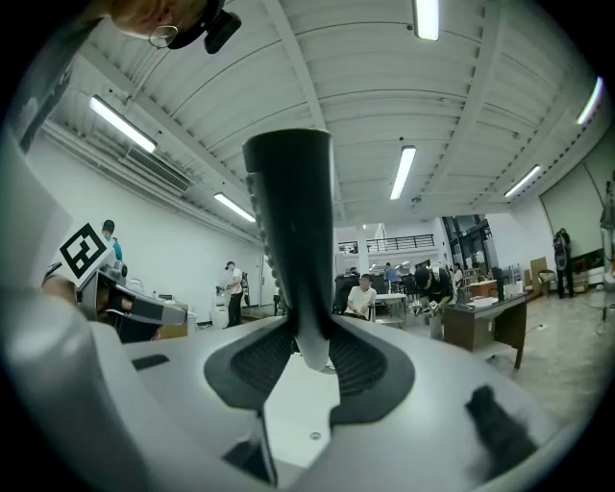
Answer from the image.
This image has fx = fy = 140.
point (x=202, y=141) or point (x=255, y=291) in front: point (x=202, y=141)
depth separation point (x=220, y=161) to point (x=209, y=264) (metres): 1.46
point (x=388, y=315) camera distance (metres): 3.10
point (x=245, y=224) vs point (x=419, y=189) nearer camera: point (x=419, y=189)
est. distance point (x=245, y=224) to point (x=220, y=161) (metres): 2.50
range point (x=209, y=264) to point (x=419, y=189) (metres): 5.49
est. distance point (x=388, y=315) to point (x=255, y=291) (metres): 4.45
